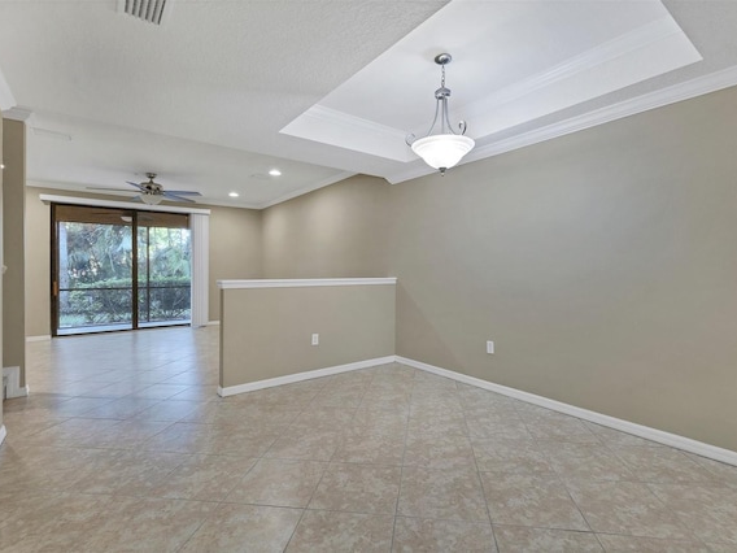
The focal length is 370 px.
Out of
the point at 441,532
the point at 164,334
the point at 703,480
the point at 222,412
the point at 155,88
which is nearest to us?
the point at 441,532

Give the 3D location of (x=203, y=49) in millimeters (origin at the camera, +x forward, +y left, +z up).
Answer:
(2086, 915, 1259)

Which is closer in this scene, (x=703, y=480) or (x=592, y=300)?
(x=703, y=480)

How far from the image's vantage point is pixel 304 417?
300cm

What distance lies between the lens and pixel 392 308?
4.70 meters

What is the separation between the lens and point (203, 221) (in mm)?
7707

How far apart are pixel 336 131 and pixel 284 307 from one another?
6.02ft

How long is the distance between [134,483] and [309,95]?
2.62m

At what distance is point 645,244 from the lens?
98.6 inches

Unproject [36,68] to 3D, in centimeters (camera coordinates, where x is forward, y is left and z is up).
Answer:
(228, 197, 124)

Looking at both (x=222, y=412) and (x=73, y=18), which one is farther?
(x=222, y=412)

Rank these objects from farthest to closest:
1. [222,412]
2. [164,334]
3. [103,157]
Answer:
[164,334]
[103,157]
[222,412]

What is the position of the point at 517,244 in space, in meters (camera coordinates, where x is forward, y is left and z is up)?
(3.32, -1.37, 0.29)

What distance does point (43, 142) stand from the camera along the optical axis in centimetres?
430

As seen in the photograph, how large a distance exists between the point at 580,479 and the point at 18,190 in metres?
5.02

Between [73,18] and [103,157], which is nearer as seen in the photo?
[73,18]

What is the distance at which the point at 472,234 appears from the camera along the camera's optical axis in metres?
3.72

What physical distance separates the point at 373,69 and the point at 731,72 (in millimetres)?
2236

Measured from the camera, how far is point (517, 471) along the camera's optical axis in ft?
7.02

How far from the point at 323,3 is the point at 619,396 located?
3.14 metres

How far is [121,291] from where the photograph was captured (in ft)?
23.5

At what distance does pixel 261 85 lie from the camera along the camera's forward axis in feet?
8.11

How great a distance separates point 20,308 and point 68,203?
386cm
